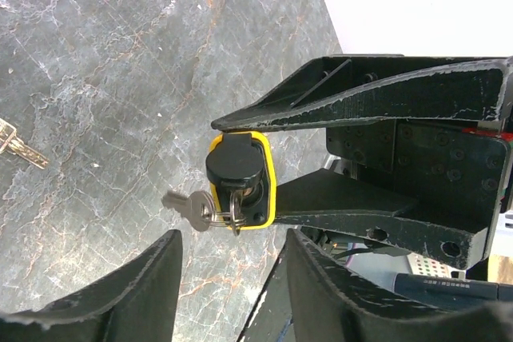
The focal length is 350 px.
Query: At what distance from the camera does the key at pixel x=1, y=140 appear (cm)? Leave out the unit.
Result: 19.9
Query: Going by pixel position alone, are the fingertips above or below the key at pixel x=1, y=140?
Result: below
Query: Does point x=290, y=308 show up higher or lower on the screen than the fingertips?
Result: lower
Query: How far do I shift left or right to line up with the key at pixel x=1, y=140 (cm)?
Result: 13.4 to the left
